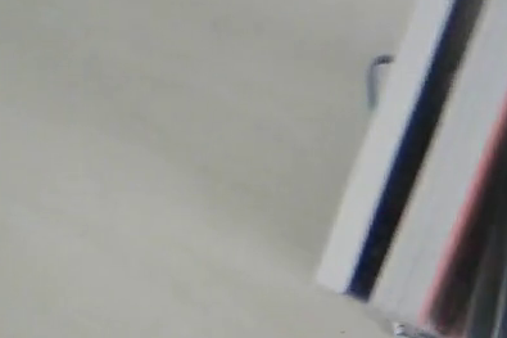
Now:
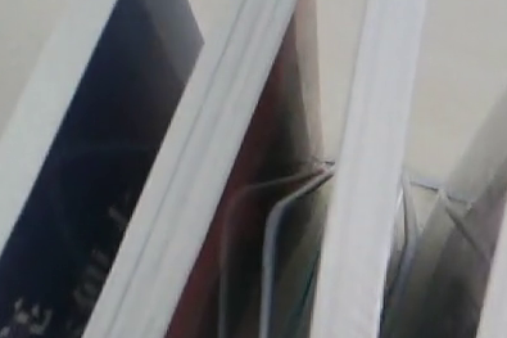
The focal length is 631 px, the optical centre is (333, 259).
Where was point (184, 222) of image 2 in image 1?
[477, 94]
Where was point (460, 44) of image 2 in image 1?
out of view
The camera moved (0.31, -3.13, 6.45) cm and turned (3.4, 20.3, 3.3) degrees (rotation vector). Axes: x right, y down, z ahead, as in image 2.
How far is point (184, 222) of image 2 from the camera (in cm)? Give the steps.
In image 1: (477, 94)
Lens distortion: small
Without the rotation = (477, 94) rotated by (-3.4, -20.3, -3.3) degrees = (242, 134)
Disparity in y = 134 - 222 = -88 px
Pixels from centre = 134 - 259 = -125 px
Depth = (focal length * move down - pixels from centre * move ahead) / disparity = (631 * (-3.13) - (-125) * 6.45) / (-88) = (-1975.03 - (-806.25)) / (-88) = -1168.78 / (-88) = 13.3 cm
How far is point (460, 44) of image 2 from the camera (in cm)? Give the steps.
In image 1: out of view, so can't triangulate
Depth: about 38.3 cm
